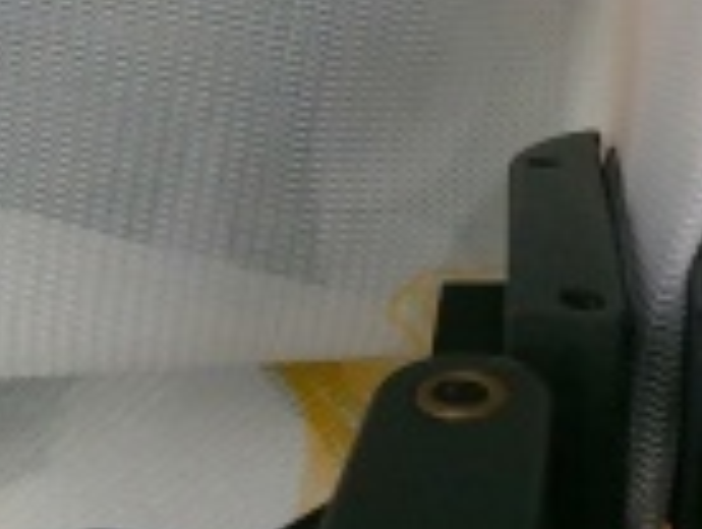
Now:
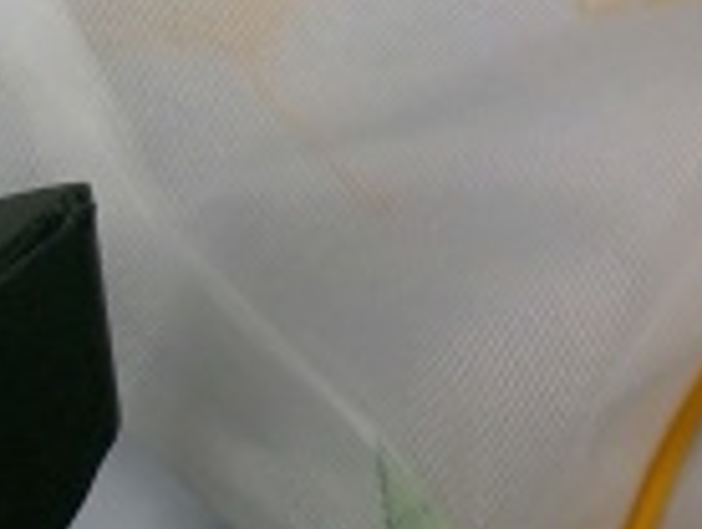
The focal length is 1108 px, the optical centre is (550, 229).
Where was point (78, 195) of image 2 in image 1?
on the gripper
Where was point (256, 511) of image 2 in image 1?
out of view
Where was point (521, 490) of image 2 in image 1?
out of view
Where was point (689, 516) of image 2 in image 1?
out of view
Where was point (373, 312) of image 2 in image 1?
out of view
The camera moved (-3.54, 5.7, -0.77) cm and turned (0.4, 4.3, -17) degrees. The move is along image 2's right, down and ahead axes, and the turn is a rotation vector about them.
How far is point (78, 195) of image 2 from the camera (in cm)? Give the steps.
Same point in image 1: it moves with the camera, so can't triangulate
Depth by eye ≈ 8.6 cm
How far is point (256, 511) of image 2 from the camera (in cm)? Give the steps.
Same point in image 1: out of view, so can't triangulate
Depth by eye ≈ 10.5 cm
